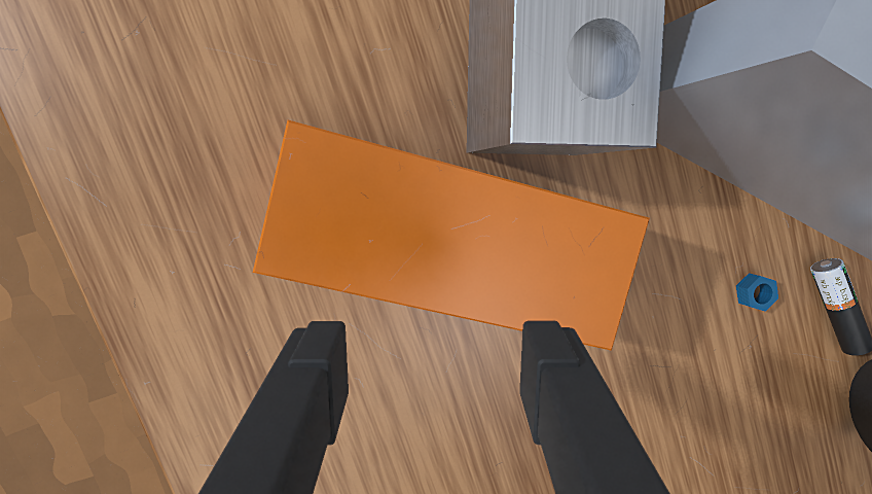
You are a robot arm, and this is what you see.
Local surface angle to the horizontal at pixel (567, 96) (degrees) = 0
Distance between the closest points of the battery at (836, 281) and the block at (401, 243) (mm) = 126
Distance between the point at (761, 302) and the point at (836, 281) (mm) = 37
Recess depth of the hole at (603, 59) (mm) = 12
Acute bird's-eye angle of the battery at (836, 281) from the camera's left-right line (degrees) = 62
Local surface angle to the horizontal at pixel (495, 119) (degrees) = 90
